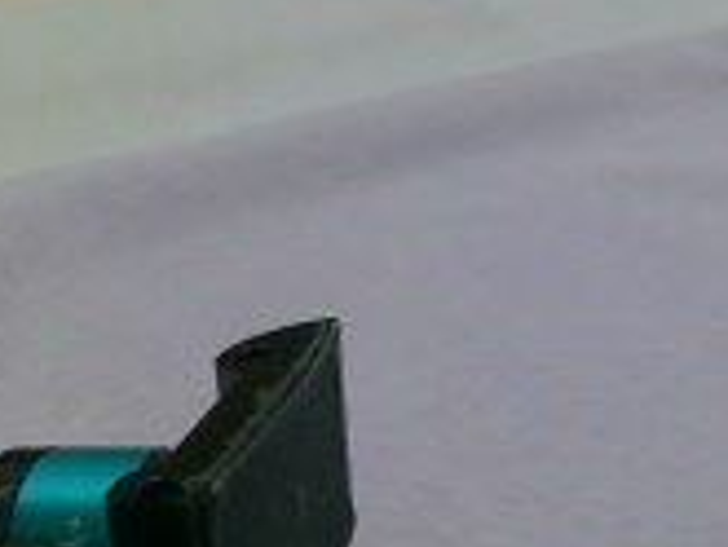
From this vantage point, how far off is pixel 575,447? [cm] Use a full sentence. The distance from the camera to pixel 575,447 is 21.3 centimeters.
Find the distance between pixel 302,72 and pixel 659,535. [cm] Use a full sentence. Measured in 3D, the distance from pixel 302,72 to pixel 659,535 is 19.5 centimeters.
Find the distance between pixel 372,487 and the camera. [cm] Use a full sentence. The distance between the lens and pixel 372,487 is 20.0 centimeters.
